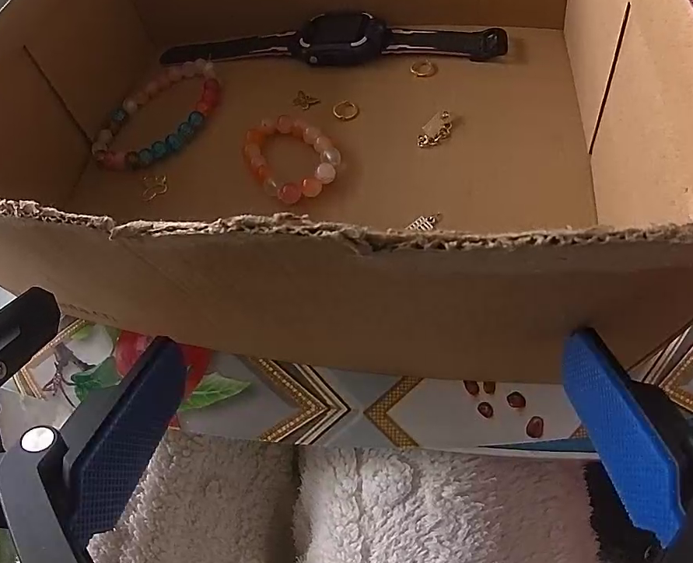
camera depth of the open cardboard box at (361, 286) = 9.6 cm
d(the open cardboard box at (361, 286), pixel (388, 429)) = 8.9 cm
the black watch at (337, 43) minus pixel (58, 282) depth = 9.9 cm
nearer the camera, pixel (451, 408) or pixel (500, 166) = pixel (451, 408)
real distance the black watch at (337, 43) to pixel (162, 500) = 26.0 cm
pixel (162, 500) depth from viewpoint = 19.5 cm
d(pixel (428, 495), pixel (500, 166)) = 14.6 cm
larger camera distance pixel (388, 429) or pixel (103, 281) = pixel (388, 429)
